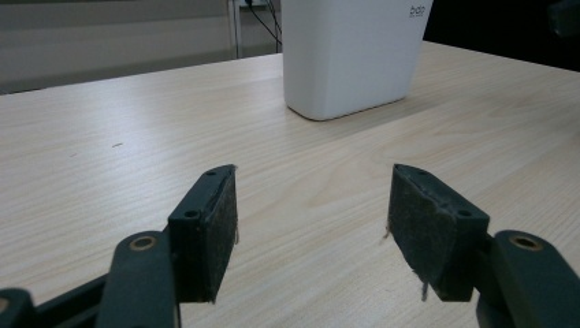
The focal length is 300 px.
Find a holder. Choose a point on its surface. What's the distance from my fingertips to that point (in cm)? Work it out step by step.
Where the fingertips would meet: at (315, 183), depth ≈ 11.4 cm
Holder: at (352, 55), depth ≈ 26.5 cm
Ahead = object depth - fingertip depth = 26.5 - 11.4 = 15.1 cm
Right of the fingertips ≈ 4.6 cm
Down from the fingertips ≈ -10.5 cm
Straight-line distance = √(ahead² + right² + down²) = √(15.1² + 4.6² + (-10.5)²) = 19.0 cm
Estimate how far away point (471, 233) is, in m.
0.068
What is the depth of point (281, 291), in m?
0.141
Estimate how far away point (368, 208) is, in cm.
19.2
